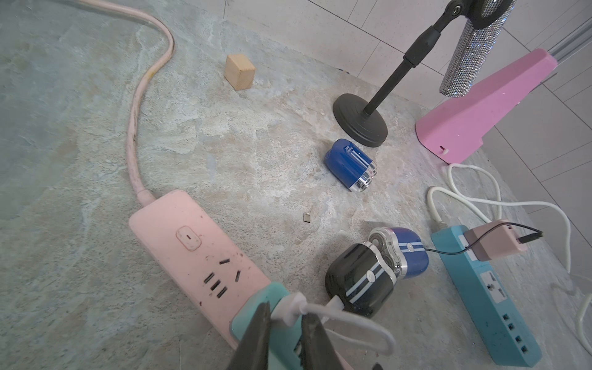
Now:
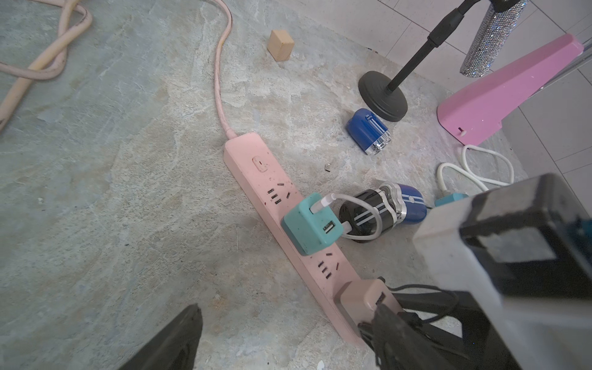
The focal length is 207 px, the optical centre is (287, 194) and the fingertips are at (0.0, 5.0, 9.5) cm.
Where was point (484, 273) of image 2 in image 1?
out of view
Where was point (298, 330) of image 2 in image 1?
out of view
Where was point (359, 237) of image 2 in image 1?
[354, 317]
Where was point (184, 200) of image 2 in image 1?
[91, 317]
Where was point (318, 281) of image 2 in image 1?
out of view
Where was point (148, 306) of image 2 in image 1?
out of view
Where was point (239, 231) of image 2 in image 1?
[184, 348]
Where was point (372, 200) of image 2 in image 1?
[365, 260]
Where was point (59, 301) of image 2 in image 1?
out of view
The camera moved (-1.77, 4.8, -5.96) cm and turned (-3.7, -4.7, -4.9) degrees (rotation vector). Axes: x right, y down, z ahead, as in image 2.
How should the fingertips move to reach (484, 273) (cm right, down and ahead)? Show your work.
Match in image 1: out of view, so can't triangulate
Estimated depth ≈ 7.8 cm
Right of the camera ≈ 7.4 cm
Down from the camera ≈ 2.8 cm
From the fingertips = (right, down, depth) - fingertips = (7.4, 2.8, 7.8) - (0.0, 5.0, 9.5) = (7.4, -2.2, -1.7) cm
Would closing now pinch that exact spot? no
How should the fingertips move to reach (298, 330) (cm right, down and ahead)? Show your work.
Match in image 1: out of view, so can't triangulate
Estimated depth ≈ 19.1 cm
Right of the camera ≈ 1.0 cm
Down from the camera ≈ 11.8 cm
From the fingertips = (right, down, depth) - fingertips = (1.0, 11.8, 19.1) - (0.0, 5.0, 9.5) = (1.0, 6.8, 9.6) cm
Would closing now pinch that exact spot? no
